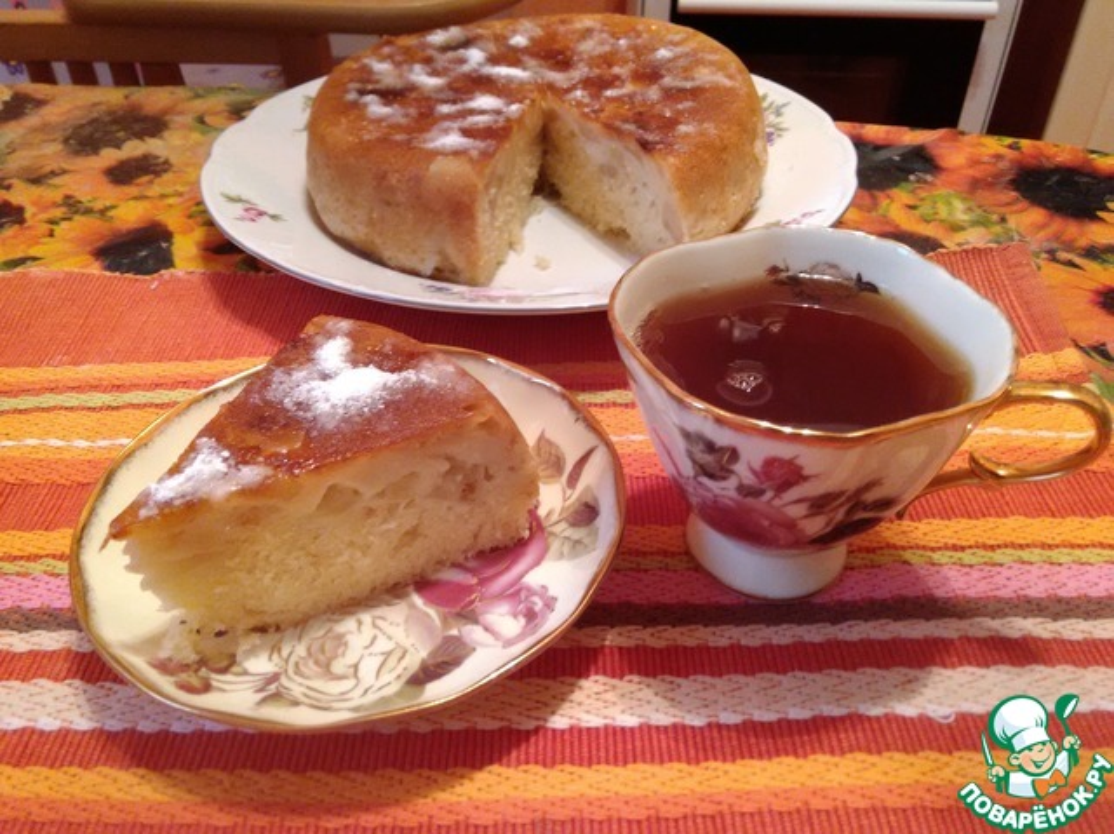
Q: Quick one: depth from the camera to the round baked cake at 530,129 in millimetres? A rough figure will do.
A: 584 mm
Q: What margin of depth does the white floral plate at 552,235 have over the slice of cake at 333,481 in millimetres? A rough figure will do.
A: 195 mm
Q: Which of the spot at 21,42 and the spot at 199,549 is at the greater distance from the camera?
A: the spot at 21,42
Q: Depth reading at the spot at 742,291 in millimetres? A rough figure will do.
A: 396 mm
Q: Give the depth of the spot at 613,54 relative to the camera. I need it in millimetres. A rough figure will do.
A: 610 mm
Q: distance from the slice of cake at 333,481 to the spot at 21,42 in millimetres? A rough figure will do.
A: 430 mm
